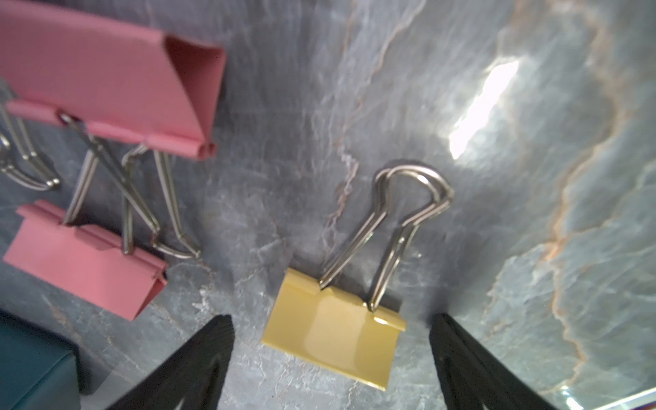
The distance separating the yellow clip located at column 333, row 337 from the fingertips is 9 mm.
